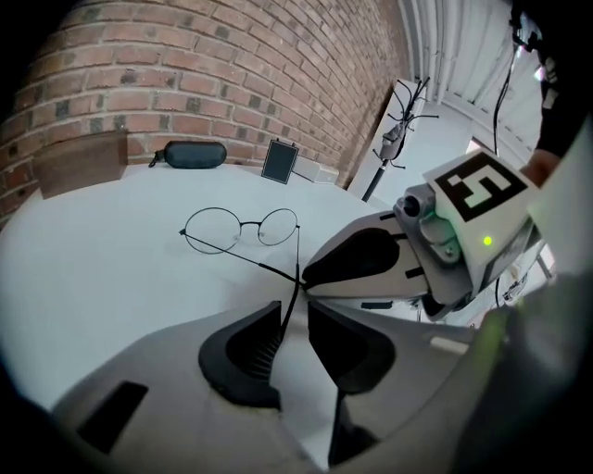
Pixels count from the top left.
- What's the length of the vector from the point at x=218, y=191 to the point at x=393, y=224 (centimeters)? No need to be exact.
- 29 centimeters
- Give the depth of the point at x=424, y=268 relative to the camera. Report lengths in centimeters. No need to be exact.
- 8 centimeters
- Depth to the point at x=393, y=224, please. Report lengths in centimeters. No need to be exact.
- 12 centimeters
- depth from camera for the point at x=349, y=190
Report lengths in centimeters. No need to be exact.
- 131 centimeters
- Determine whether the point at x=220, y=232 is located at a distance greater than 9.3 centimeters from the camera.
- yep
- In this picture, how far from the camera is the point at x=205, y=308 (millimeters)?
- 94 millimeters
